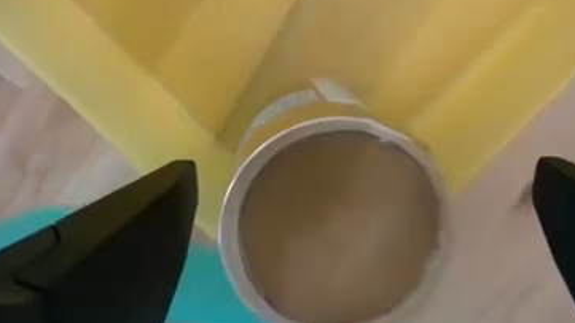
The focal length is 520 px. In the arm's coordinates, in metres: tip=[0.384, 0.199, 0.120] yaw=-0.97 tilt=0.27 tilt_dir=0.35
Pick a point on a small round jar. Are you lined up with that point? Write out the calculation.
Small round jar: pixel (335, 226)
Going straight down, the gripper lands at: (357, 161)
Error right in the image: about -0.005 m
Error up in the image: about -0.017 m
Image right, in the arm's axes = (cos(yaw), sin(yaw)) = (cos(-0.97), sin(-0.97)) = (0.565, -0.825)
Image up, in the arm's axes = (-sin(yaw), cos(yaw)) = (0.825, 0.565)
Move = error right * image right + error up * image up = -0.005 * (0.565, -0.825) + (-0.017) * (0.825, 0.565) = (-0.017, -0.005) m
Goal = tip + move = (0.384, 0.199) + (-0.017, -0.005) = (0.367, 0.194) m
Length of the move = sqrt((-0.017)^2 + (-0.005)^2) = 0.018 m
Lined up (within 0.02 m)? 0.018 < 0.02, so yes
